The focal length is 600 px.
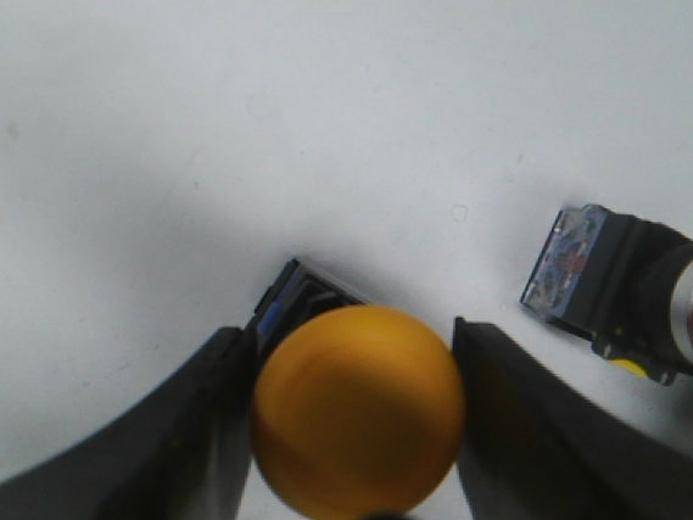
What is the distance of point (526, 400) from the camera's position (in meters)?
0.09

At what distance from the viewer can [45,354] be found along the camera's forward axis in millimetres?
167

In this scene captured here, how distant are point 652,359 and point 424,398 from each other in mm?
84

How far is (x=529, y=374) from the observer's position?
9.8 centimetres

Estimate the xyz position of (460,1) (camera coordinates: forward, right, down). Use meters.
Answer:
(0.179, 0.035, -0.079)

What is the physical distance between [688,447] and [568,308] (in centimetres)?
8.5

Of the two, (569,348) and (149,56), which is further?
(569,348)

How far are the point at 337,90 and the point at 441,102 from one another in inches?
1.27

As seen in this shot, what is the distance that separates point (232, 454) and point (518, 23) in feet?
0.50

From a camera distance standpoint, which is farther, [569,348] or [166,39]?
[569,348]

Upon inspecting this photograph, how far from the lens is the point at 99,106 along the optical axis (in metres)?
0.16

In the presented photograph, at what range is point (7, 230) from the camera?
0.16 meters

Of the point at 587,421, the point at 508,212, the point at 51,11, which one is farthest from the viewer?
the point at 508,212

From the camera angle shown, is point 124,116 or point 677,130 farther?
point 677,130

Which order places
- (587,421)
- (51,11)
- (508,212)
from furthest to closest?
(508,212) > (51,11) > (587,421)

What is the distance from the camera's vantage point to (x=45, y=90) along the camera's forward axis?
16.0cm

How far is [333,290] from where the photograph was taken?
0.510 feet

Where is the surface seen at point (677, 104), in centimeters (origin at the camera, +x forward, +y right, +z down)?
(19.5, 10.9, -5.2)

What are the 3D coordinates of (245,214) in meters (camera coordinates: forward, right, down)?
(0.173, -0.029, -0.013)

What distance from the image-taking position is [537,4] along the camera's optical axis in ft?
0.60

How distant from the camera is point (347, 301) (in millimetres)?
157

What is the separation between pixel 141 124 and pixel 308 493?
4.36 inches

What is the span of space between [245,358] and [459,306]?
9.2 cm
